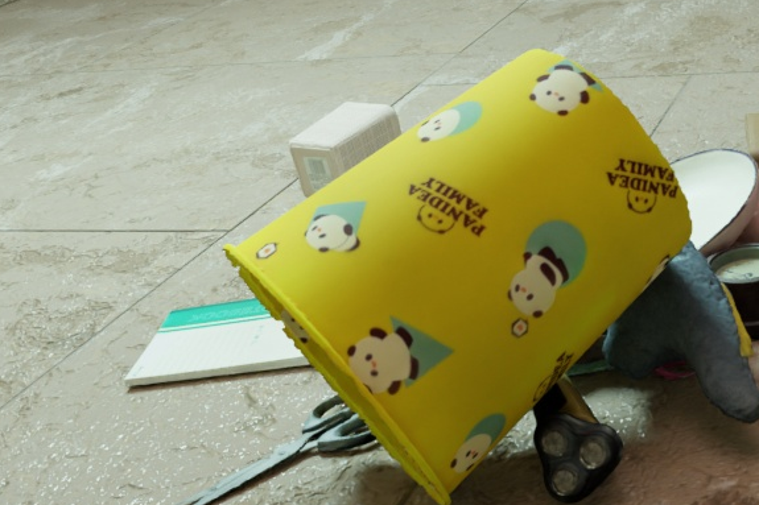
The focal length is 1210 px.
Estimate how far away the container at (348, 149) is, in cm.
146.3
